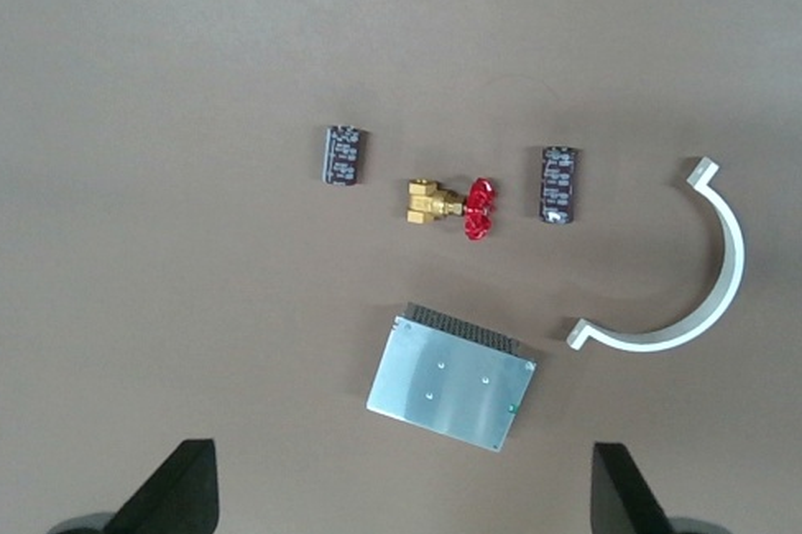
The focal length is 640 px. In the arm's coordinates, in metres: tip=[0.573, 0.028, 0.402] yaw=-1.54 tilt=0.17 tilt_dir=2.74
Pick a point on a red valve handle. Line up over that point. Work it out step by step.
Red valve handle: pixel (480, 197)
Going straight down, the gripper lands at: (463, 202)
Offset right in the image ~ 0.014 m
Offset up in the image ~ 0.006 m
Image right, in the arm's axes = (cos(yaw), sin(yaw)) = (cos(-1.54), sin(-1.54)) = (0.031, -1.000)
Image up, in the arm's axes = (-sin(yaw), cos(yaw)) = (1.000, 0.031)
Move = offset right * image right + offset up * image up = 0.014 * (0.031, -1.000) + 0.006 * (1.000, 0.031) = (0.006, -0.014) m
Goal = tip + move = (0.573, 0.028) + (0.006, -0.014) = (0.579, 0.014) m
Length of the move = sqrt(0.006**2 + (-0.014)**2) = 0.015 m
Lined up before the move (within 0.02 m)? 0.015 < 0.02, so yes
